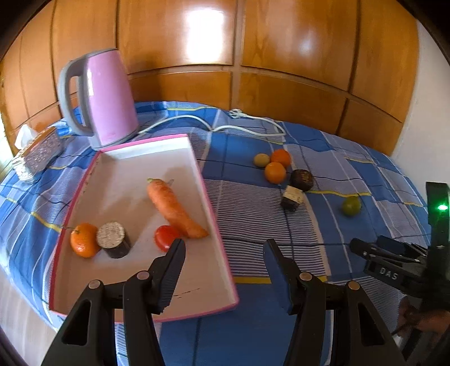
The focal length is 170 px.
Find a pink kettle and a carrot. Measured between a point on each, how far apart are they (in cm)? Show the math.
Pink kettle: at (105, 98), depth ≈ 25.5 cm
Carrot: at (161, 194), depth ≈ 19.0 cm
Difference across the image ≈ 26.9 cm
Depth difference = 25.5 - 19.0 = 6.5 cm
Straight-line distance = √(difference across the image² + depth difference²) = √(26.9² + 6.5²) = 27.7 cm
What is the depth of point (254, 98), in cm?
45.0
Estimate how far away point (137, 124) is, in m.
0.368
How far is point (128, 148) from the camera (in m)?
0.284
